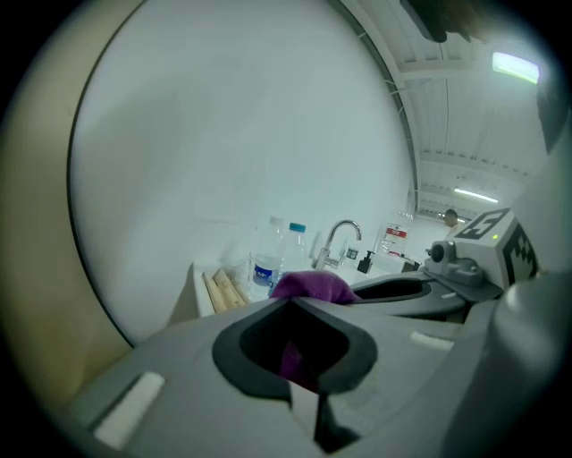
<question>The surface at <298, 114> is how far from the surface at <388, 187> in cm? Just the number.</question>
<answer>125.1</answer>
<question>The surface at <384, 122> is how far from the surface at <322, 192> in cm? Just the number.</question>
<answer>114.0</answer>
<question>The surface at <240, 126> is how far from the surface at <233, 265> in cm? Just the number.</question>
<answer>41.0</answer>
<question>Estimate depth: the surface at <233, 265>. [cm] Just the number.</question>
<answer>39.6</answer>
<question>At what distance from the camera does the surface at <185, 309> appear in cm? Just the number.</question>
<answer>32.7</answer>
